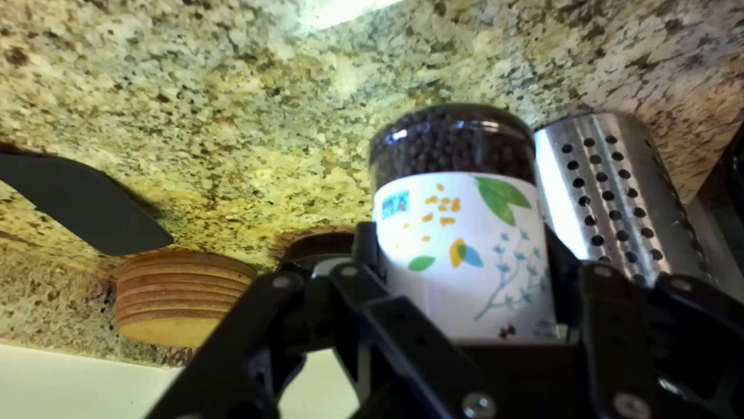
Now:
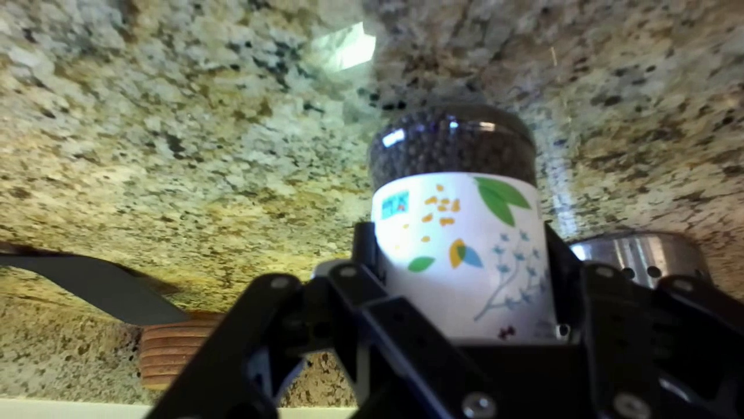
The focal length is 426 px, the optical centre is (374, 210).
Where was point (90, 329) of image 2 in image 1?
[60, 276]
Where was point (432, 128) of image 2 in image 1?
moved
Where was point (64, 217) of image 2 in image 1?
[56, 95]
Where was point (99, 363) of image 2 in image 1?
[70, 311]
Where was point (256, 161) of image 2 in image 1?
[260, 10]
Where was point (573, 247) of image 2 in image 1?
[541, 130]
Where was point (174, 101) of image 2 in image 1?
out of view
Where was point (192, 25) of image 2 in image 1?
out of view
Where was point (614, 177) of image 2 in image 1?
[577, 36]
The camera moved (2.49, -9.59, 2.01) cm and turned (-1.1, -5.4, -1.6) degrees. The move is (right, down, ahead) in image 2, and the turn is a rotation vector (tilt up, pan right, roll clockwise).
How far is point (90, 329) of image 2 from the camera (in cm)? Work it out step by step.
Match in image 1: (60, 276)
Lens distortion: small
Corrected for the turn = (60, 276) rotated by (1.1, 5.4, 1.6) degrees = (117, 256)
Disparity in y = 256 − 329 = -73 px
Pixels from centre = 256 − 210 = 46 px
Depth = (focal length × move down − pixels from centre × move ahead) / disparity = (426 × (-9.59) − 46 × 2.01) / (-73) = (-4085.34 − 92.46) / (-73) = -4177.8 / (-73) = 57.2 cm
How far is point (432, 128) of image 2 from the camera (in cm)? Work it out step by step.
Match in image 1: it moved, so can't triangulate
Estimated depth ≈ 14.3 cm
